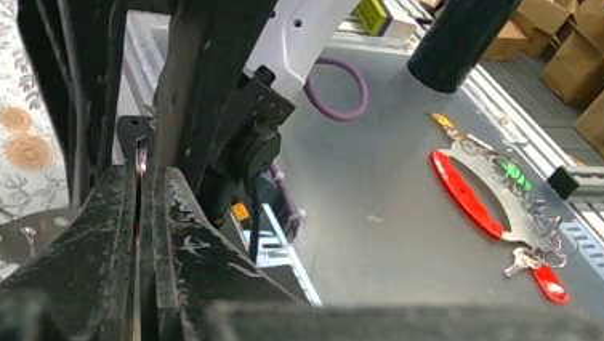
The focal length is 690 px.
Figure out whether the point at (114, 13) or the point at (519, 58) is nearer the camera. the point at (114, 13)
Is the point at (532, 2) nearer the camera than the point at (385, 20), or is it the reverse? the point at (385, 20)
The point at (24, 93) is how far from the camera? 57 cm
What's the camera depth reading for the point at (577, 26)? 334 cm
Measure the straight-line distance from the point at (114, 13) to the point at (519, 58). 361 cm
